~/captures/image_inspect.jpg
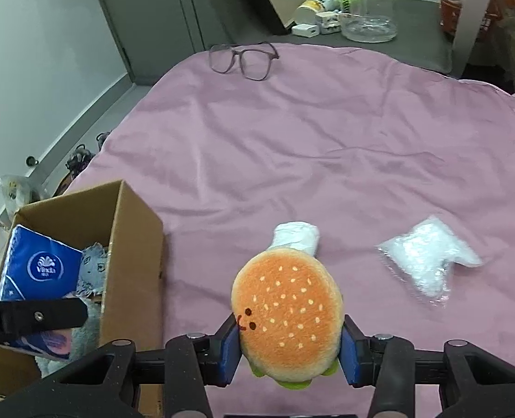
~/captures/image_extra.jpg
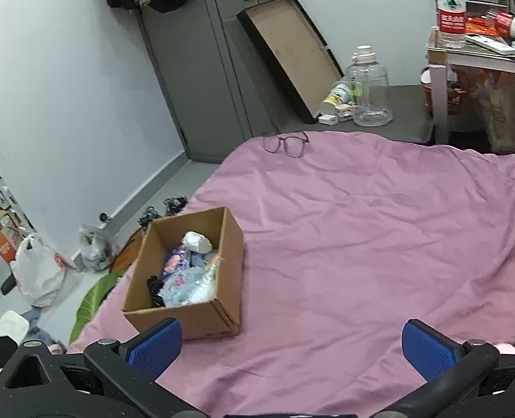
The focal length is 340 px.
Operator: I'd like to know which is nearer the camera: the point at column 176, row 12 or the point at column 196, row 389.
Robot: That's the point at column 196, row 389.
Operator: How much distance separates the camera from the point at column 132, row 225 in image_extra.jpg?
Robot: Around 65.2 in.
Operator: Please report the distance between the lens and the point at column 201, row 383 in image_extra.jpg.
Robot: Looks like 17.0 in.
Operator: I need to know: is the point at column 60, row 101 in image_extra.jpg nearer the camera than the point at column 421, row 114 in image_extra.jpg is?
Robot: nope
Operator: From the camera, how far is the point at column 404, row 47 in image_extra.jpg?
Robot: Looks like 40.8 in.
